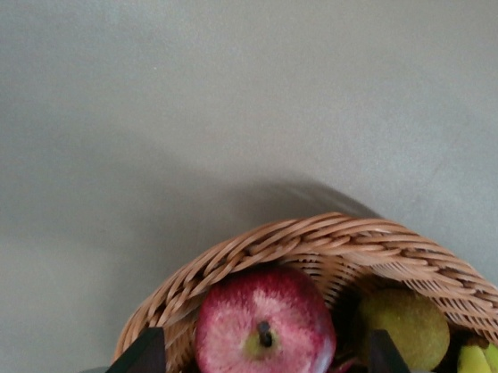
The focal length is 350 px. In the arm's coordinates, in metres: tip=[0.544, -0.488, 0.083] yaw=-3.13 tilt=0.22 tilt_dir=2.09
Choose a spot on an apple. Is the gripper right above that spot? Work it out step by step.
Apple: pixel (264, 335)
Going straight down, the gripper lands at: (266, 348)
Offset right in the picture ~ -0.001 m
Offset up in the picture ~ 0.007 m
Picture right, in the arm's axes = (cos(yaw), sin(yaw)) = (cos(-3.13), sin(-3.13)) = (-1.000, -0.012)
Picture up, in the arm's axes = (-sin(yaw), cos(yaw)) = (0.012, -1.000)
Move = offset right * picture right + offset up * picture up = -0.001 * (-1.000, -0.012) + 0.007 * (0.012, -1.000) = (0.001, -0.007) m
New position = tip + move = (0.544, -0.488) + (0.001, -0.007) = (0.545, -0.495) m
Distance to move = sqrt(0.001**2 + (-0.007)**2) = 0.007 m
Lined up (within 0.02 m)? 0.007 < 0.02, so yes
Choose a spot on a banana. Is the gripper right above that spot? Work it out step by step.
Banana: pixel (485, 370)
Going straight down, the gripper lands at: (266, 348)
Offset right in the picture ~ 0.147 m
Offset up in the picture ~ -0.060 m
Picture right, in the arm's axes = (cos(yaw), sin(yaw)) = (cos(-3.13), sin(-3.13)) = (-1.000, -0.012)
Picture up, in the arm's axes = (-sin(yaw), cos(yaw)) = (0.012, -1.000)
Move = offset right * picture right + offset up * picture up = 0.147 * (-1.000, -0.012) + (-0.060) * (0.012, -1.000) = (-0.148, 0.058) m
New position = tip + move = (0.544, -0.488) + (-0.148, 0.058) = (0.396, -0.430) m
Distance to move = sqrt((-0.148)**2 + 0.058**2) = 0.159 m
Lined up (within 0.02 m)? 0.159 >= 0.02, so no
